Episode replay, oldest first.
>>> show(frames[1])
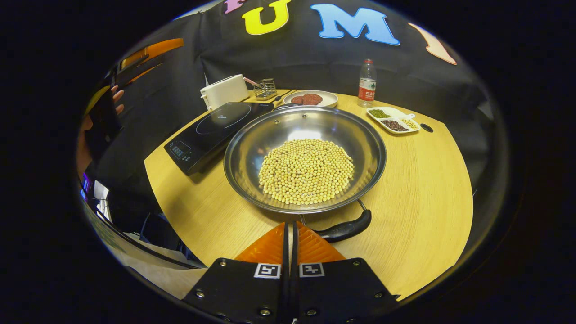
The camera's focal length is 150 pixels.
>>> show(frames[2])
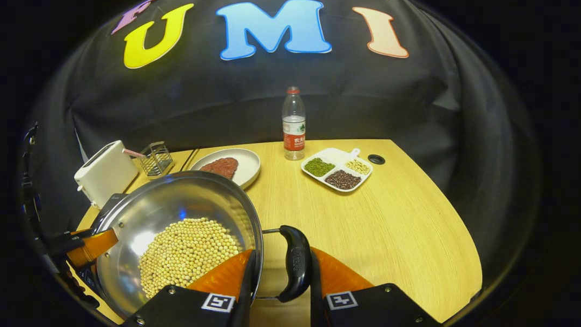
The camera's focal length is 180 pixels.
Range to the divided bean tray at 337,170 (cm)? 42.6
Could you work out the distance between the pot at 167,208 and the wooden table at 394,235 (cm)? 39.7
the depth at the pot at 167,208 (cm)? 20.9
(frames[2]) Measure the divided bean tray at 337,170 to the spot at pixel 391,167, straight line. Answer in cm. 17.8
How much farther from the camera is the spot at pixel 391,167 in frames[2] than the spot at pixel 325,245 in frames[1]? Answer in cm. 34.9
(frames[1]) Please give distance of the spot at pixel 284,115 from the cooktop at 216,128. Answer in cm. 20.4
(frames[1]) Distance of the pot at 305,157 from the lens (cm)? 27.4
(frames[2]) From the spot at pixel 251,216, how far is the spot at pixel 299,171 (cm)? 31.3
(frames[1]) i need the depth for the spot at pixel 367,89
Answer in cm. 38.3
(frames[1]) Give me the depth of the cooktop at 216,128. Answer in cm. 35.9
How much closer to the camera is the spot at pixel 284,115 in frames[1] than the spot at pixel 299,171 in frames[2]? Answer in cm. 14.9
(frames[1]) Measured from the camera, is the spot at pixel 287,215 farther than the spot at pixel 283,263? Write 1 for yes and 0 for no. 1
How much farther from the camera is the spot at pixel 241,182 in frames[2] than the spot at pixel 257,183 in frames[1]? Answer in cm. 17.0
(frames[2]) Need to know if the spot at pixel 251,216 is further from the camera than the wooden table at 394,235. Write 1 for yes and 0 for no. 0
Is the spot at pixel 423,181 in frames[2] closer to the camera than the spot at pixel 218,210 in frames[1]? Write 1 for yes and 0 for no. 0
